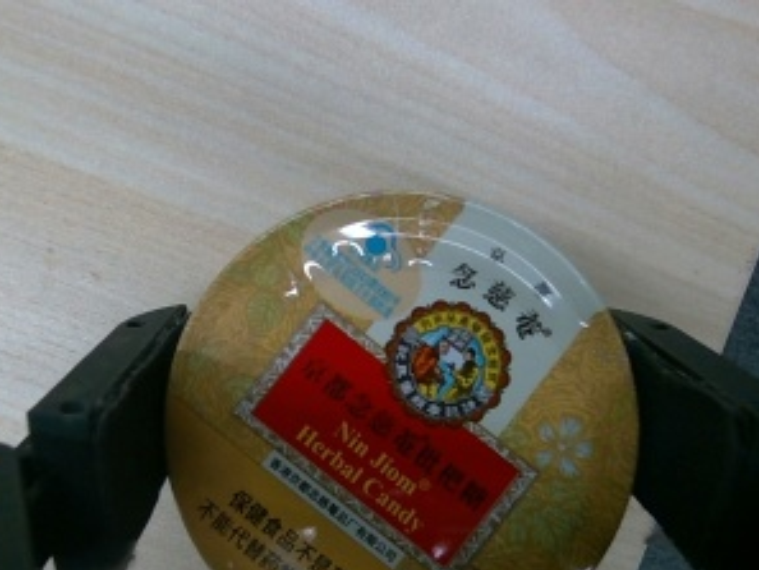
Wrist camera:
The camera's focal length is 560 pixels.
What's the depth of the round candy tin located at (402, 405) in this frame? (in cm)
7.1
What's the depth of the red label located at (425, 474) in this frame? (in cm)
7.1
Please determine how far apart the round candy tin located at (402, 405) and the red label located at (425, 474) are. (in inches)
0.4
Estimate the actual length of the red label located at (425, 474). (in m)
0.032
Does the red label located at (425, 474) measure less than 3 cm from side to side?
yes
